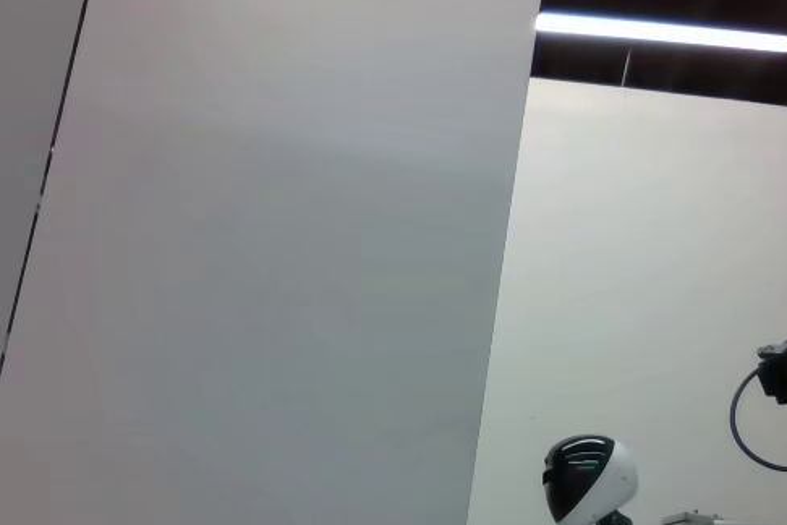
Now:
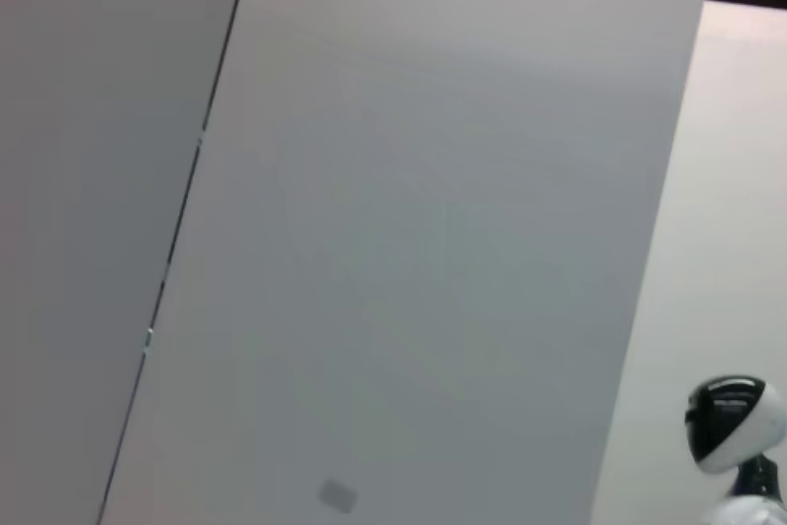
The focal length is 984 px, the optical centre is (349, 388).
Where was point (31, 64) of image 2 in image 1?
out of view
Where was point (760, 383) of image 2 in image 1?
[609, 441]
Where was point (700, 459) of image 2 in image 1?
[560, 519]
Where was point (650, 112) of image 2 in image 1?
[485, 198]
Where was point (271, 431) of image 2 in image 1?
out of view
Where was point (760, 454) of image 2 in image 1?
[615, 511]
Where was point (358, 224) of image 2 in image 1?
[204, 315]
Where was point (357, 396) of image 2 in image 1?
[210, 493]
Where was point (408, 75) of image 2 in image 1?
[248, 164]
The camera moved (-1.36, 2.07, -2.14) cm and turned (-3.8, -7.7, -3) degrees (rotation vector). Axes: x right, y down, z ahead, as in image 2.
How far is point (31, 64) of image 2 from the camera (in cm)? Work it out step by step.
Match in image 1: out of view, so can't triangulate
Depth by eye ≈ 62.2 cm
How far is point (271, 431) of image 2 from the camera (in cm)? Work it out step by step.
Match in image 1: out of view, so can't triangulate
Depth by eye ≈ 82.0 cm
